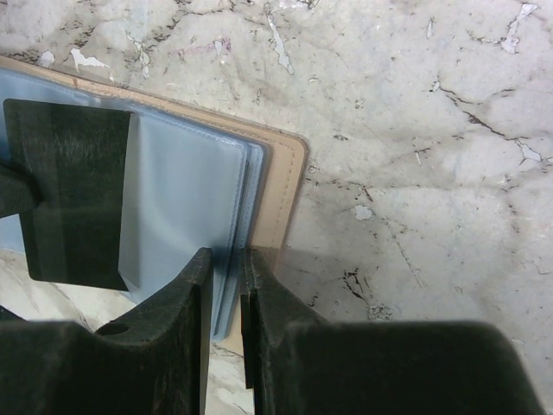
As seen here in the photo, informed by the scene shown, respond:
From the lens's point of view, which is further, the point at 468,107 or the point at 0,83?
the point at 0,83

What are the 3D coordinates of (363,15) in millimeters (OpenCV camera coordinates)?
(26, -57, 115)

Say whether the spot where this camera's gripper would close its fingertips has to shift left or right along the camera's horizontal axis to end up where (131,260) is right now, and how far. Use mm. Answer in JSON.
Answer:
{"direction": "left", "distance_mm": 46}

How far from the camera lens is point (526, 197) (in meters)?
0.116

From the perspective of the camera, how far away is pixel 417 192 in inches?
4.96

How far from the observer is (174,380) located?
0.060 meters

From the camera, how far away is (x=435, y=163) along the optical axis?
0.399ft

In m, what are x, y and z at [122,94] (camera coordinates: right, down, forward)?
(-0.064, -0.047, 0.150)

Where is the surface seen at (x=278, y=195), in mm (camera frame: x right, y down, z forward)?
(1, -4, 142)

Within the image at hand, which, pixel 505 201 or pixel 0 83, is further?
pixel 0 83

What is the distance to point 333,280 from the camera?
0.481 feet

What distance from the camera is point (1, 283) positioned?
0.758ft

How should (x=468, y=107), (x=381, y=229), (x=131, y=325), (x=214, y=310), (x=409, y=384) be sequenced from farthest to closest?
(x=214, y=310), (x=381, y=229), (x=468, y=107), (x=131, y=325), (x=409, y=384)

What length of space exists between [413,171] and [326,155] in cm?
2.9

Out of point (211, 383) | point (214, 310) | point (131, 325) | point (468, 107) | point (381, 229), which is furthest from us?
point (211, 383)

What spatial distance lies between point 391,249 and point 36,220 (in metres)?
0.148

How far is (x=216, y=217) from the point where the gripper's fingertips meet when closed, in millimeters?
16

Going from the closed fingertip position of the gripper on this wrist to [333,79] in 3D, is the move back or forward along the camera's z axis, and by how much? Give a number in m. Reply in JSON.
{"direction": "back", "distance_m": 0.025}

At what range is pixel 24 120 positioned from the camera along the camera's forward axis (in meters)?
0.143

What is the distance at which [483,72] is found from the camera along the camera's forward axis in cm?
11.0

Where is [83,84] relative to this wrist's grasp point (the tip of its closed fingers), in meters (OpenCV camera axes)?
(-0.064, -0.073, 0.007)

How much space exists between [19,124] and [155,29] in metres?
0.069

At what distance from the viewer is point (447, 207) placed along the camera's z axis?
125 mm

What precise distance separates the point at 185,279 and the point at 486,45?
0.346ft

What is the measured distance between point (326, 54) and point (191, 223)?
0.080 m

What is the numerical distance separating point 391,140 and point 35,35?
0.157m
